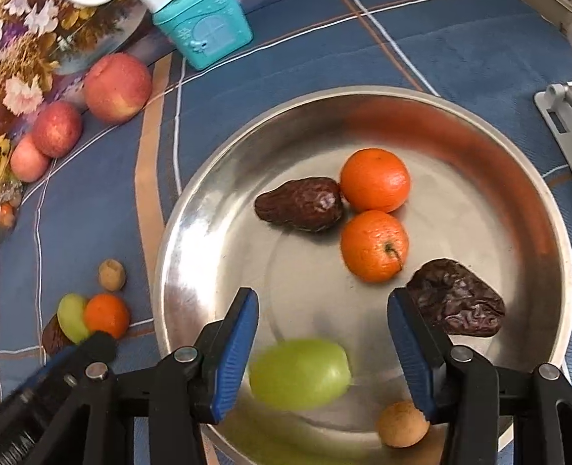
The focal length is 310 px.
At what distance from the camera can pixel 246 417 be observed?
0.503 feet

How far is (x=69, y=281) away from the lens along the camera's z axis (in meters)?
0.25

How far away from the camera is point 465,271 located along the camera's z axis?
4.96 inches

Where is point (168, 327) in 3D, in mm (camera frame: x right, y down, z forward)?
(-70, 56, 168)

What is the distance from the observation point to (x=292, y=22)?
264 mm

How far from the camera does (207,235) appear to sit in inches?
7.77

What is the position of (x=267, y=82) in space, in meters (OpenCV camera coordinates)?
(-0.018, -0.124, 0.237)

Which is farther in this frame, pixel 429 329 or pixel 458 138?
pixel 458 138

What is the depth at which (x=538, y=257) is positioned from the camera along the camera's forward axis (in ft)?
0.40

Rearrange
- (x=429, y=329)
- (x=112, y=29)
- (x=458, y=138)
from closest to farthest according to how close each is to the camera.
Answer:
(x=429, y=329) < (x=458, y=138) < (x=112, y=29)

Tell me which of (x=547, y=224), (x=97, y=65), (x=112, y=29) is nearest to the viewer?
(x=547, y=224)

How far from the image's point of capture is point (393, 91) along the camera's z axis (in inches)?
6.49

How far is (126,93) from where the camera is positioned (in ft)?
0.86

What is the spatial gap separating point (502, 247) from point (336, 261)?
9.7 centimetres

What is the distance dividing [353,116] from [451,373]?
16.0 cm

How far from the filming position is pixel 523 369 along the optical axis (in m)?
0.11

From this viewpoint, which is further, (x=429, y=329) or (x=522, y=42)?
(x=522, y=42)

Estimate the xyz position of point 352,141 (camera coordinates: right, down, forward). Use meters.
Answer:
(0.042, -0.058, 0.190)

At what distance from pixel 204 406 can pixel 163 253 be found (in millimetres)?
132

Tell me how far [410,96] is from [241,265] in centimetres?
14.8

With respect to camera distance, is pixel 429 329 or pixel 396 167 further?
pixel 396 167

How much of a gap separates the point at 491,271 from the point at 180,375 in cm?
15.9

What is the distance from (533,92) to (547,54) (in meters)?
0.06
